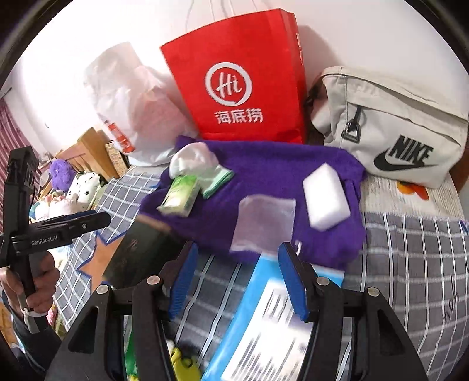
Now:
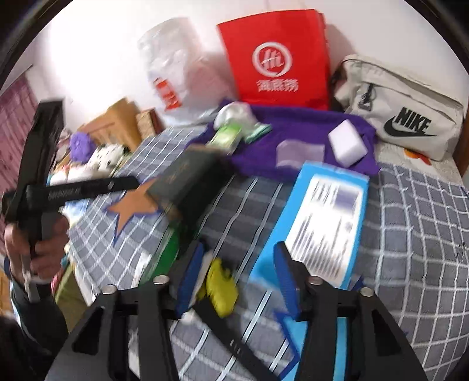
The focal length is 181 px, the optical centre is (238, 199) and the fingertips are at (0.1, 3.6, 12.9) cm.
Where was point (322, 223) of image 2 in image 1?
[272, 344]
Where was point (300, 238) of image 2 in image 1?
[245, 359]
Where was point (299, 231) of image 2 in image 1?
[245, 352]
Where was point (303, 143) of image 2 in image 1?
[270, 198]
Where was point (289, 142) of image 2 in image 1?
[253, 198]
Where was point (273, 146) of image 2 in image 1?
[235, 202]
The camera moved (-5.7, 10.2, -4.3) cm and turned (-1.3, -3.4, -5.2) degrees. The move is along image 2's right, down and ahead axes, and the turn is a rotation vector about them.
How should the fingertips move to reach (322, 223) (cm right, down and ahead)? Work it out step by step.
In image 1: (272, 344)
Lens distortion: too large to triangulate
Depth by eye: about 16.0 cm
Right of the camera: about 8.1 cm
Down from the camera: about 2.3 cm
From the fingertips = (right, down, depth) - fingertips = (8.1, 2.3, 16.0) - (0.1, 3.6, 12.9) = (8.0, -1.3, 3.1) cm
Would closing now pinch that exact spot? no
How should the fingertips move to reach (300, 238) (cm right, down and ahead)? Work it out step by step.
In image 1: (245, 359)
Lens distortion: too large to triangulate
Depth by eye: about 15.8 cm
Right of the camera: about 5.8 cm
Down from the camera: about 3.6 cm
From the fingertips = (right, down, depth) - fingertips = (5.8, 3.6, 15.8) - (0.1, 3.6, 12.9) = (5.7, 0.0, 2.9) cm
Would closing now pinch that exact spot? no
